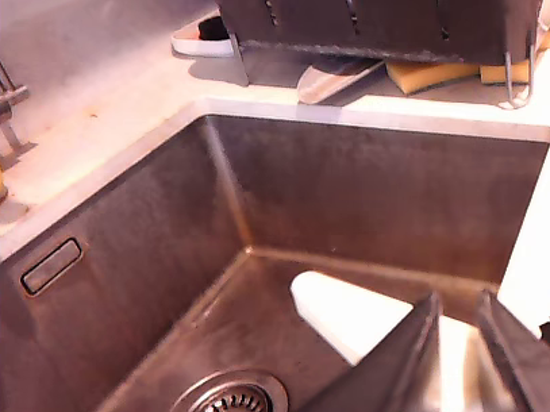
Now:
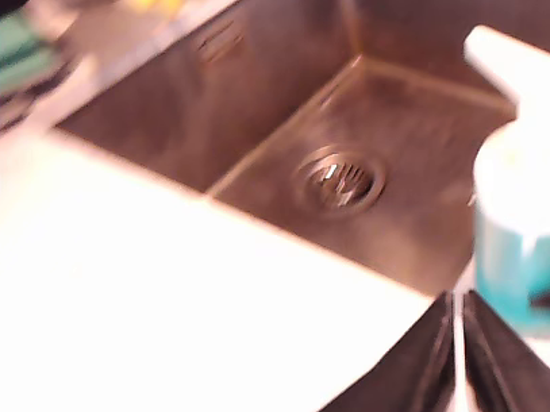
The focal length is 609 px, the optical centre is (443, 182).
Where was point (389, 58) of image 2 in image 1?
[287, 242]
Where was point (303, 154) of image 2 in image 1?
[179, 388]
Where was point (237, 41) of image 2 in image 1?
[76, 259]
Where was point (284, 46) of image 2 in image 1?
[147, 252]
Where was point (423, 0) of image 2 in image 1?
[315, 174]
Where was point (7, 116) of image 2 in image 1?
out of view
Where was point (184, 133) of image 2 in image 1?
[4, 394]
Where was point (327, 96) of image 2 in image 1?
[213, 300]
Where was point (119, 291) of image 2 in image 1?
out of view
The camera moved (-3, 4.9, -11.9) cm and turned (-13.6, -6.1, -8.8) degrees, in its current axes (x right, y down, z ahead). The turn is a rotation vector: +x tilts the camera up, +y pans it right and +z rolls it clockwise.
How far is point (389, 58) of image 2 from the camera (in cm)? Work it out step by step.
Same point in image 1: (287, 242)
Lens distortion: small
Without the rotation = (287, 242) rotated by (13.6, 6.1, 8.8) degrees = (357, 78)
Parallax in x = 357 - 389 = -32 px
Pixels from centre = 357 - 443 = -86 px
Depth = (focal length * move right - pixels from centre * move ahead) / parallax = (609 * (-3) - (-86) * (-11.9)) / (-32) = (-1827 - 1023.4) / (-32) = -2850.4 / (-32) = 89.1 cm
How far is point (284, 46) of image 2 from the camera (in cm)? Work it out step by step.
Same point in image 1: (147, 252)
Lens distortion: small
Without the rotation = (147, 252) rotated by (13.6, 6.1, 8.8) degrees = (225, 67)
Parallax in x = 225 - 284 = -59 px
Pixels from centre = 225 - 443 = -218 px
Depth = (focal length * move right - pixels from centre * move ahead) / parallax = (609 * (-3) - (-218) * (-11.9)) / (-59) = (-1827 - 2594.2) / (-59) = -4421.2 / (-59) = 74.9 cm
